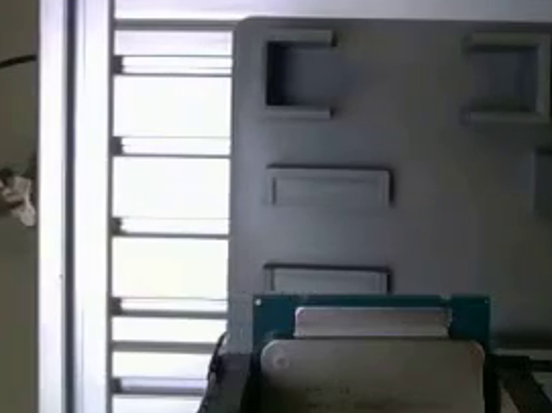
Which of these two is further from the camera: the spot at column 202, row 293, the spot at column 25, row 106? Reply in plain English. Farther: the spot at column 25, row 106
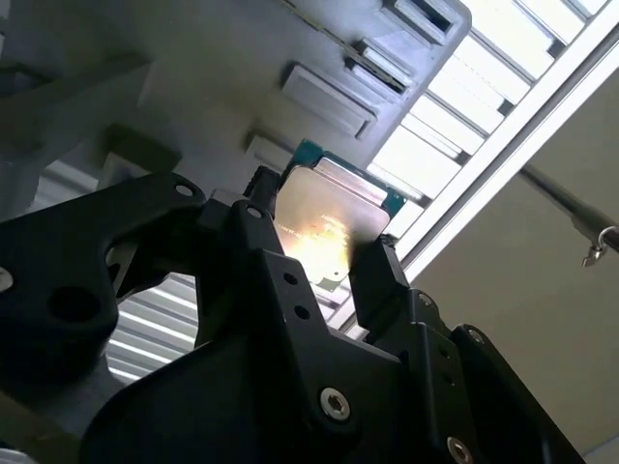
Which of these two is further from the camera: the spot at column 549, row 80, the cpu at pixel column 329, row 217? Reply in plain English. Farther: the spot at column 549, row 80
